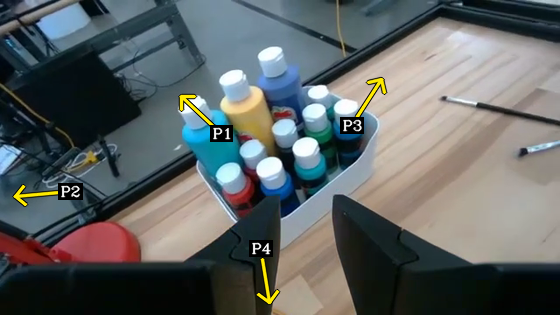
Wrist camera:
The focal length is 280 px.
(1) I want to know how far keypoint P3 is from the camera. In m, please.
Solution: About 0.495 m.
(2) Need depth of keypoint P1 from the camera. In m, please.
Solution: About 2.307 m.
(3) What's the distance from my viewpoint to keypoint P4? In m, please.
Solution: About 0.083 m.
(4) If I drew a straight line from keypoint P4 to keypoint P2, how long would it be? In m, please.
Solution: About 2.663 m.
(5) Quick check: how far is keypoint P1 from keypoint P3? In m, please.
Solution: About 2.102 m.
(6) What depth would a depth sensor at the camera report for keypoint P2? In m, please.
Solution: About 1.967 m.
